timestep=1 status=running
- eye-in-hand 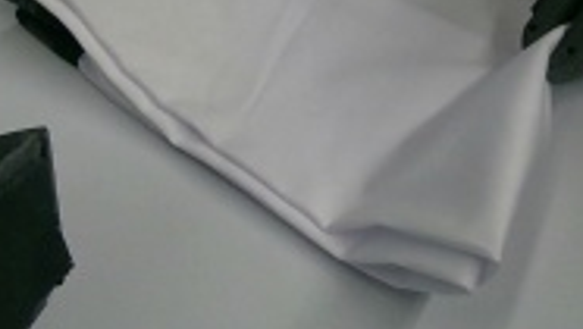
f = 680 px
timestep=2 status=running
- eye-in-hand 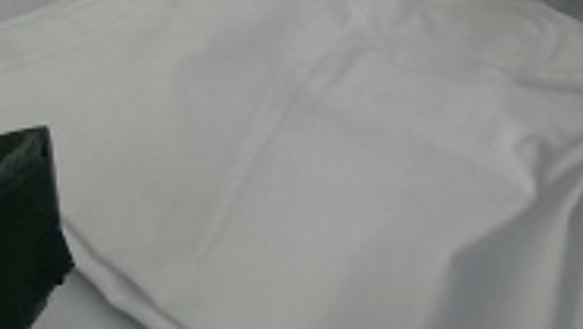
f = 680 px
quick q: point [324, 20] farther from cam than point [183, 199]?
Yes.
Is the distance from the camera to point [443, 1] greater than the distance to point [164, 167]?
Yes.
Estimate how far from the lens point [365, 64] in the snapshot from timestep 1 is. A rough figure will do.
11 inches.
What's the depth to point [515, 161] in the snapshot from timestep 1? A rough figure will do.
8 inches.
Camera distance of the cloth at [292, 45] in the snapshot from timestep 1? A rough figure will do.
11 inches.
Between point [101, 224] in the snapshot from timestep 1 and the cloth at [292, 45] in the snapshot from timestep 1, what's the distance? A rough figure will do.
4 inches.
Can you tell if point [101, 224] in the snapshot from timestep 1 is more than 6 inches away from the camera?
Yes.
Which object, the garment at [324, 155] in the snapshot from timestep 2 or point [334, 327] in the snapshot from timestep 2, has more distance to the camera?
The garment at [324, 155] in the snapshot from timestep 2.
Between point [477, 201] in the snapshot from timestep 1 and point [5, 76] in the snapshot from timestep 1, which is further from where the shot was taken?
Point [5, 76] in the snapshot from timestep 1.
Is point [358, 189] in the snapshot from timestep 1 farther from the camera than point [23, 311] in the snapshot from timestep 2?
Yes.
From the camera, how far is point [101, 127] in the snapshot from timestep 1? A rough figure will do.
10 inches.
